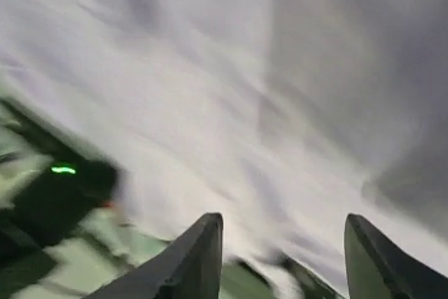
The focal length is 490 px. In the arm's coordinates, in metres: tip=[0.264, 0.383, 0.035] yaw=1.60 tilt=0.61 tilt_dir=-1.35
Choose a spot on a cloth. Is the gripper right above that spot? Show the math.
Cloth: at (420, 44)
Going straight down, the gripper lands at: (326, 165)
Gap right in the image ~ 0.020 m
Gap up in the image ~ 0.066 m
Image right, in the arm's axes = (cos(yaw), sin(yaw)) = (cos(1.60), sin(1.60)) = (-0.029, 1.000)
Image up, in the arm's axes = (-sin(yaw), cos(yaw)) = (-1.000, -0.029)
Move = gap right * image right + gap up * image up = 0.020 * (-0.029, 1.000) + 0.066 * (-1.000, -0.029) = (-0.067, 0.018) m
Goal = tip + move = (0.264, 0.383) + (-0.067, 0.018) = (0.197, 0.401) m
Length of the move = sqrt((-0.067)**2 + 0.018**2) = 0.069 m
Lined up (within 0.02 m)? 0.069 >= 0.02, so no
